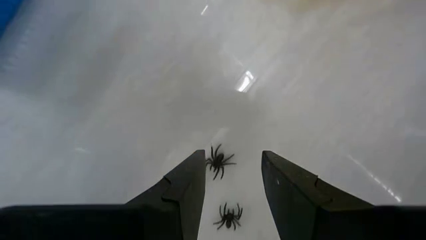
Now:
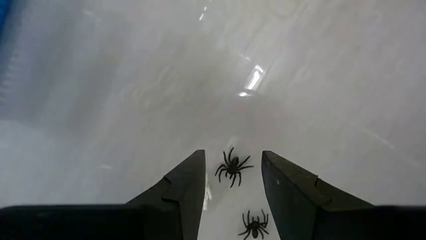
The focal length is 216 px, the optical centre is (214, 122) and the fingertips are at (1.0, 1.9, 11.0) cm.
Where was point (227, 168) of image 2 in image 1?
[212, 161]
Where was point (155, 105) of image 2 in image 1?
[153, 96]
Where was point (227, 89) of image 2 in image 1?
[220, 88]
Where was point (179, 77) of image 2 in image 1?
[178, 72]
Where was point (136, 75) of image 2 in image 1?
[139, 66]
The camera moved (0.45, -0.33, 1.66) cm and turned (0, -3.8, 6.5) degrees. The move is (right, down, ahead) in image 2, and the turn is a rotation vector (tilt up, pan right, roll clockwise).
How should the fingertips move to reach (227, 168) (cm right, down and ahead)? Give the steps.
In image 1: (212, 161)
Lens distortion: small
Corrected for the turn = (212, 161) rotated by (0, 3.8, -6.5) degrees = (231, 160)
Disparity in y = 160 − 168 = -8 px, too small to triangulate
Estimated depth ≈ 19.2 cm
Right of the camera = (x − centre x) × depth / focal length = (227 − 214) × 19.2 / 216 = 1.2 cm
Down from the camera = (y − centre y) × depth / focal length = (168 − 122) × 19.2 / 216 = 4.1 cm
From the fingertips = (right, down, depth) − fingertips = (1.2, 4.1, 19.2) − (1.0, 1.9, 11.0) = (0.2, 2.2, 8.2) cm
Is that point where the fingertips would close? no
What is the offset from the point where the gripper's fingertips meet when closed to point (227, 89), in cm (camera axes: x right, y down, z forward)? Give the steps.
In image 1: (220, 88)
Lens distortion: small
Corrected for the turn = (220, 88) rotated by (0, 3.8, -6.5) degrees = (230, 87)
Disparity in x = 230 − 227 = 3 px, too small to triangulate
Estimated depth ≈ 18.1 cm
Right of the camera = (x − centre x) × depth / focal length = (227 − 214) × 18.1 / 216 = 1.1 cm
Down from the camera = (y − centre y) × depth / focal length = (89 − 122) × 18.1 / 216 = -2.8 cm
From the fingertips = (right, down, depth) − fingertips = (1.1, -2.8, 18.1) − (1.0, 1.9, 11.0) = (0.1, -4.7, 7.1) cm
Is that point where the fingertips would close? no
